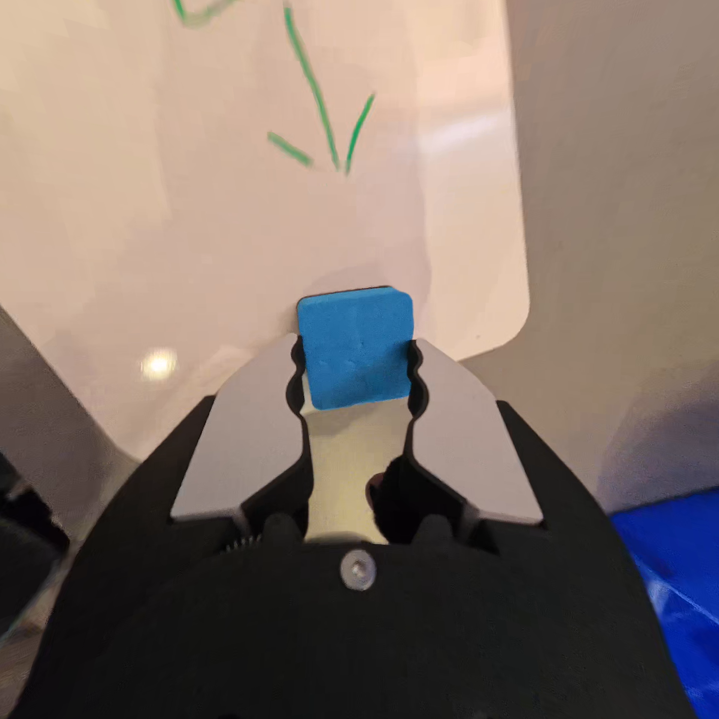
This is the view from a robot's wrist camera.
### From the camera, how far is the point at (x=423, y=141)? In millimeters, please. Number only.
127

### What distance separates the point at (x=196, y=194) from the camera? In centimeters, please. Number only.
12.2

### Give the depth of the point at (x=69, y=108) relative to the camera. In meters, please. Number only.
0.107

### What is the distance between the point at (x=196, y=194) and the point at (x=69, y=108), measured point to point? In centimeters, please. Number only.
4.6

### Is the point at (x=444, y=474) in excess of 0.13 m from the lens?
no

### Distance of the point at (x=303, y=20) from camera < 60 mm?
no

